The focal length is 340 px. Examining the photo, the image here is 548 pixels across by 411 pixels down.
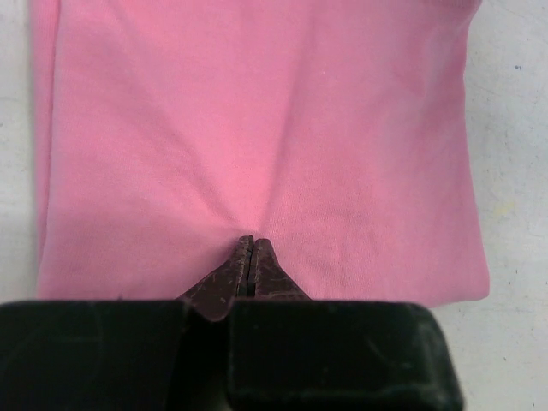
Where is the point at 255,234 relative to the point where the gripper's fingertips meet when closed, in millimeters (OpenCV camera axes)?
(0, -5, 4)

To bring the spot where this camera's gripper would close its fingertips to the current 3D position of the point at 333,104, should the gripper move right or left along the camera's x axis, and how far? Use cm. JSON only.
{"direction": "right", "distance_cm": 3.9}

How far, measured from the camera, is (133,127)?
0.137 m

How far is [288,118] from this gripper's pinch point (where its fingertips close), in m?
0.064

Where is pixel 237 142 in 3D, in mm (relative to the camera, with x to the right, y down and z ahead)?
(-14, -30, 154)

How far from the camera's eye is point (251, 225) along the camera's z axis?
15.3 cm

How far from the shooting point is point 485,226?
0.221 metres

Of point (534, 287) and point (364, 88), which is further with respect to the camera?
point (534, 287)

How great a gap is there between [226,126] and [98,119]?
52 millimetres

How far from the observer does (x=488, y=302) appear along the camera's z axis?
0.716ft

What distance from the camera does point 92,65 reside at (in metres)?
0.132

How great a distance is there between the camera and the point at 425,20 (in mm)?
201

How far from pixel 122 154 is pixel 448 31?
0.207m

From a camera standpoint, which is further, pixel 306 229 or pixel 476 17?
pixel 476 17

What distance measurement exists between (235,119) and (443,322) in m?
0.170

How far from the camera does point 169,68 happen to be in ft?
0.473

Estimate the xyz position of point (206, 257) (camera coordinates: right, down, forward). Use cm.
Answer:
(-2.6, 2.1, 14.6)

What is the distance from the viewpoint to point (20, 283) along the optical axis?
0.392 feet

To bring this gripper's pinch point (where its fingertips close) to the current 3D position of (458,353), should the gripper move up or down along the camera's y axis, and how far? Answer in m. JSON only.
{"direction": "down", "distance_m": 0.072}

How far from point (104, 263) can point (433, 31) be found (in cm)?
22.3

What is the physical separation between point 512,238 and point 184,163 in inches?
8.94

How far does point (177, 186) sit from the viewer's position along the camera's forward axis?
5.61 inches

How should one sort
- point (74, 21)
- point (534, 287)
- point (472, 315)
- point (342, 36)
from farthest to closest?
1. point (534, 287)
2. point (472, 315)
3. point (342, 36)
4. point (74, 21)

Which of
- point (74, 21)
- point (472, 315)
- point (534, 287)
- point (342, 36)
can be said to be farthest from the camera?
point (534, 287)

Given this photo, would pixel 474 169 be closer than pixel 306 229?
No

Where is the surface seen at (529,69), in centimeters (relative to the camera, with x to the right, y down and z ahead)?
(19.6, -10.4, 24.9)

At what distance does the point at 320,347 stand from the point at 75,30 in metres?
0.150
